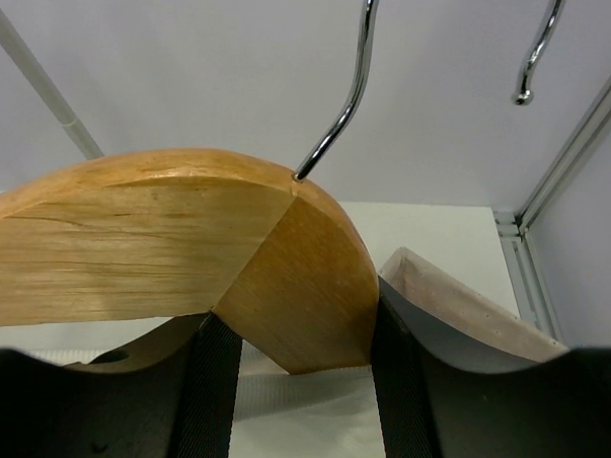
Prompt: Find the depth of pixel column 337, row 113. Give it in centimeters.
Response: Roughly 63.7 centimeters from the viewpoint.

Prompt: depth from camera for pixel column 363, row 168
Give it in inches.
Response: Estimated at 28.8 inches.

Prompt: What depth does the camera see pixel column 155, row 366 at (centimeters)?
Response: The camera is 6.7 centimeters from pixel column 155, row 366.

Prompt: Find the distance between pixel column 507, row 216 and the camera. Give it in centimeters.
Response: 80.4 centimeters or so.

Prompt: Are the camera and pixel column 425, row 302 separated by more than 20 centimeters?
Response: yes

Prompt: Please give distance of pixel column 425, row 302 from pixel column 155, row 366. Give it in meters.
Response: It comes to 0.536 meters.

